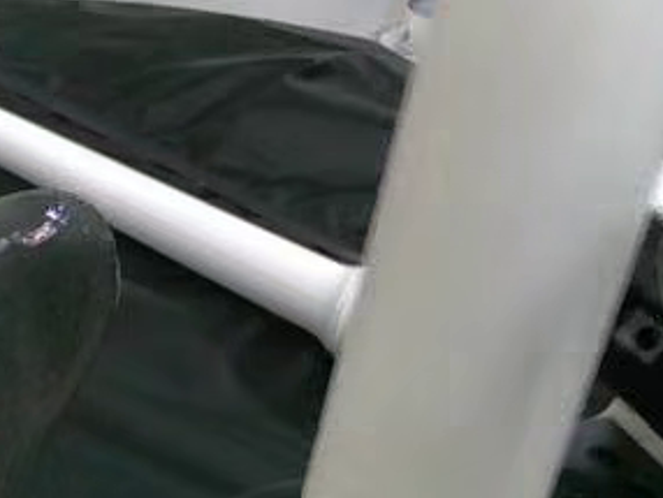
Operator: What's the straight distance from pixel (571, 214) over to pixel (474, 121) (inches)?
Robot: approximately 0.6 inches
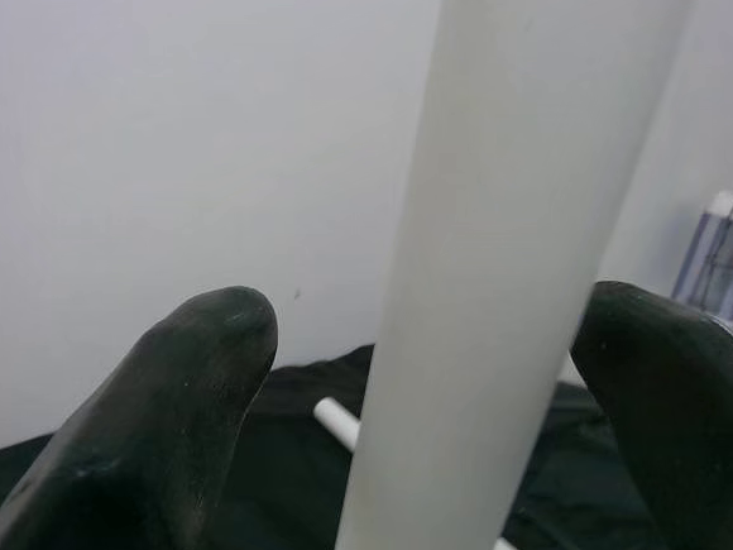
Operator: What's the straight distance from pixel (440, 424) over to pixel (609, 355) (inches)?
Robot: approximately 1.3 inches
